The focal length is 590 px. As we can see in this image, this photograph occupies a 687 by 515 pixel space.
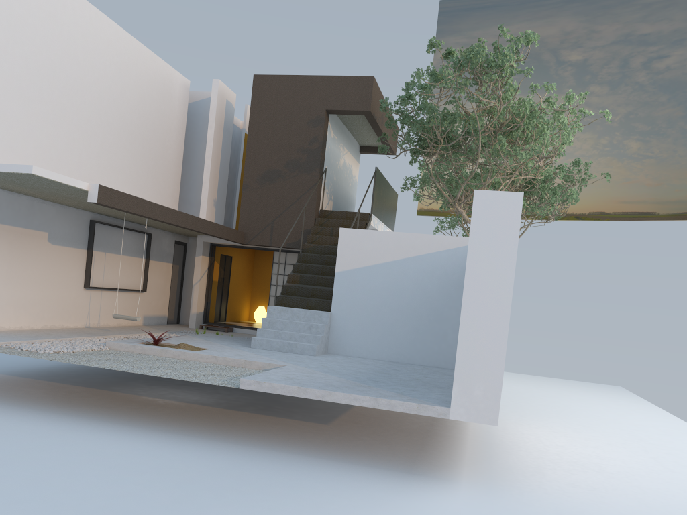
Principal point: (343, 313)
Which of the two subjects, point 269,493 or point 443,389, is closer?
point 269,493

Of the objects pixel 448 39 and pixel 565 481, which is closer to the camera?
pixel 565 481

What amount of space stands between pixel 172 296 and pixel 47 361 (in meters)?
3.76

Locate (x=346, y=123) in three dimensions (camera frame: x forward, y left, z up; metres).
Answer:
(14.23, -0.07, 4.56)

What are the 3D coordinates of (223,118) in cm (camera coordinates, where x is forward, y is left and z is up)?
(1408, 286, 464)

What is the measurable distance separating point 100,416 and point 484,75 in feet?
24.6

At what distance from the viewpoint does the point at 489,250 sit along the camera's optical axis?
598cm

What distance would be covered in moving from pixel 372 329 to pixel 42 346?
203 inches

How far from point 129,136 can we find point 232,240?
9.49 feet

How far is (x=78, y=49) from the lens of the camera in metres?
10.3

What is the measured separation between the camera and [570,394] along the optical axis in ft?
47.2

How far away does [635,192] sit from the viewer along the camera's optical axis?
20.7 metres

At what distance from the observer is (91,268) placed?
37.0ft

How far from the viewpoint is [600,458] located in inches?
310

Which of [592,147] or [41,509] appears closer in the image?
[41,509]

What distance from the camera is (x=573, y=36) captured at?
2214 cm

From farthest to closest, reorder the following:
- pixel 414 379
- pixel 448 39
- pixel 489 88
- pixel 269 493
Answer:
pixel 448 39 → pixel 489 88 → pixel 414 379 → pixel 269 493

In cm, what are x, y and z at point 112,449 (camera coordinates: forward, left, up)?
(599, 234, -138)

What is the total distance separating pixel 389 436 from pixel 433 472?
1.51 m

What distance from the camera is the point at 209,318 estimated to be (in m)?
14.5

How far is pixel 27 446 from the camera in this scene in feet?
19.1

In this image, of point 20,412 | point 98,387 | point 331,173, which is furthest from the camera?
point 331,173

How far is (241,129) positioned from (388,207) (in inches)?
206
